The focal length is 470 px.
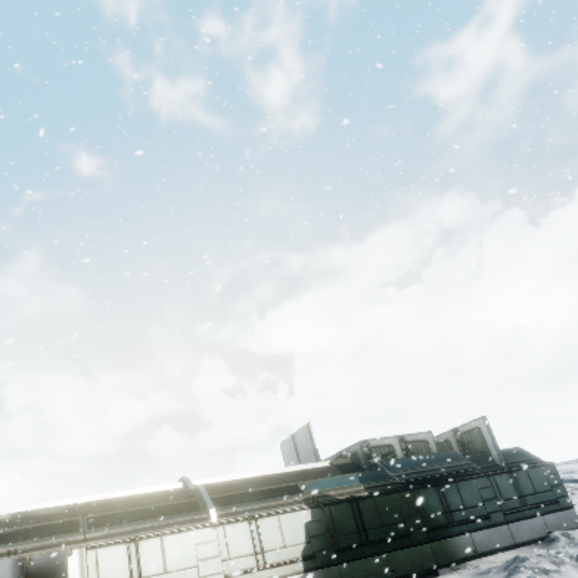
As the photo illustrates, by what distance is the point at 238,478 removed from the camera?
16.8 meters

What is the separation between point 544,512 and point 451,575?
5.60 m

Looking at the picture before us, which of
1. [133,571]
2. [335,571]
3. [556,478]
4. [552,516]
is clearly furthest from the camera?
[556,478]

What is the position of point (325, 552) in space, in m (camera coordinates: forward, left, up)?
(13.51, -1.11, -8.25)

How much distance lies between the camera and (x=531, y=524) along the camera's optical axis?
1725 cm

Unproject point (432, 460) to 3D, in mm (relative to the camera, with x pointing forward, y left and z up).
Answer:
(17103, -5192, -6567)

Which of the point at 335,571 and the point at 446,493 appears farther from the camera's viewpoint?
the point at 446,493

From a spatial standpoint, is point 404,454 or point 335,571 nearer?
point 335,571

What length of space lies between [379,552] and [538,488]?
309 inches

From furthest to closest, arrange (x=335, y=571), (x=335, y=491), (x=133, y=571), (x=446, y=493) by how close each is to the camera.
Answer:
1. (x=446, y=493)
2. (x=335, y=491)
3. (x=335, y=571)
4. (x=133, y=571)

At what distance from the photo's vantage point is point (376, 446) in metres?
18.7

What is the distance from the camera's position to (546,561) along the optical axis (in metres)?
12.7

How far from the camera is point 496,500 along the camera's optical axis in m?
17.2

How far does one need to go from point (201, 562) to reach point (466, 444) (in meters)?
13.1

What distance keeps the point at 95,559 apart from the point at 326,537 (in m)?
6.93

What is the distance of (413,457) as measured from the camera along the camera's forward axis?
17133 millimetres

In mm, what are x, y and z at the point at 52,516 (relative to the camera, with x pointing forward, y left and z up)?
(12942, 7347, -7217)

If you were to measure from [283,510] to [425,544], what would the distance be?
202 inches

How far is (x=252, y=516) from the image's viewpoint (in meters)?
13.2

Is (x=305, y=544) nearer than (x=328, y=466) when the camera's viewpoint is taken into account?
Yes

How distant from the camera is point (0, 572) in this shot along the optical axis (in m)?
9.65

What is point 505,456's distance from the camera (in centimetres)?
1968

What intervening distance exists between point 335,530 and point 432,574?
3.62 m
